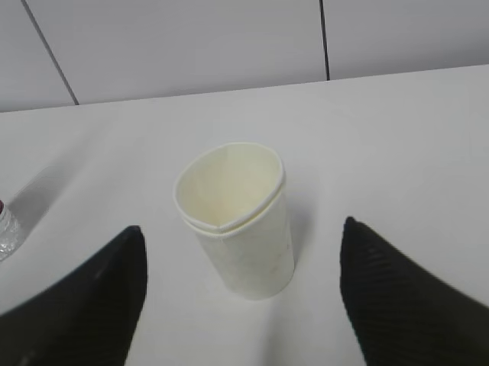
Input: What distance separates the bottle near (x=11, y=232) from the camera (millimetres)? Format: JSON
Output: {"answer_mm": 352}
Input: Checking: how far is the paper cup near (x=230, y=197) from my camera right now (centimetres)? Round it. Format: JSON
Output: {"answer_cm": 25}
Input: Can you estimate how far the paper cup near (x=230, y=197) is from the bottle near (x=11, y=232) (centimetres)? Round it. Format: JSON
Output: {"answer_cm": 23}
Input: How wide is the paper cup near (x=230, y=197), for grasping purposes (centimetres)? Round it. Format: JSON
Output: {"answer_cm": 6}
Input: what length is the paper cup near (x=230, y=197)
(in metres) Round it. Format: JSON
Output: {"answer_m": 0.10}
